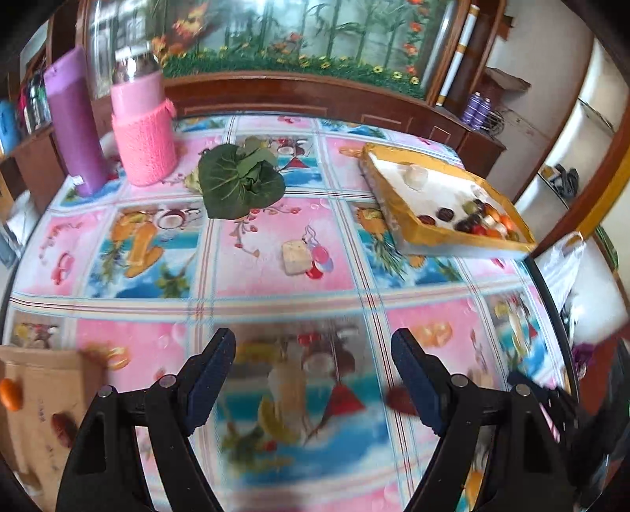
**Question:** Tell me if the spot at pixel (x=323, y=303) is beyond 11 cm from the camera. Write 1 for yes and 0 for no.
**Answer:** 1

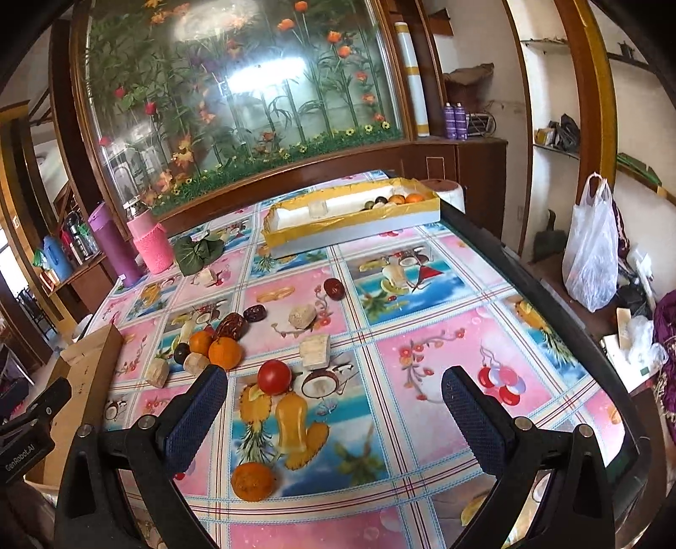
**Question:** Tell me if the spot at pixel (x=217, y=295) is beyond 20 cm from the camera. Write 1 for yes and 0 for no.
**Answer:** 1

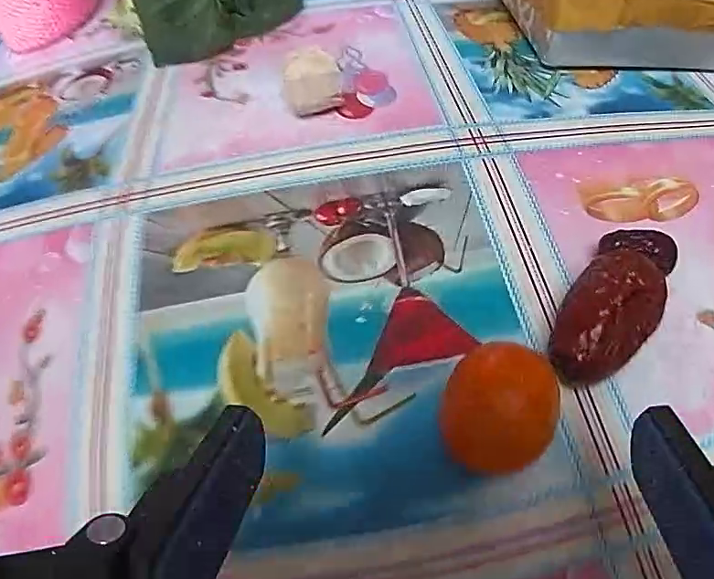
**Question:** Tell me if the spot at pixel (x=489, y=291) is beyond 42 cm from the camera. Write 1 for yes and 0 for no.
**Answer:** 0

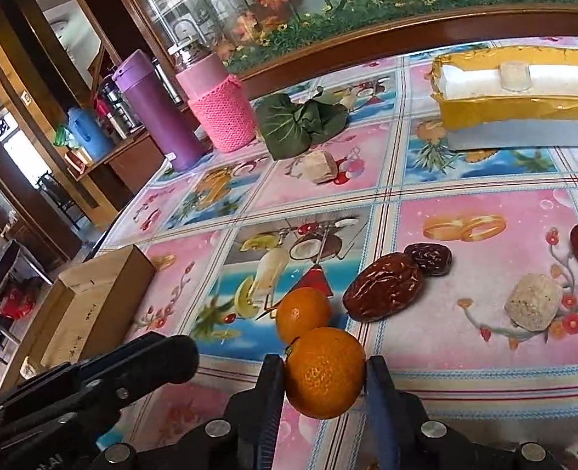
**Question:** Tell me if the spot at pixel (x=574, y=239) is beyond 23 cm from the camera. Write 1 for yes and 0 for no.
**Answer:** 0

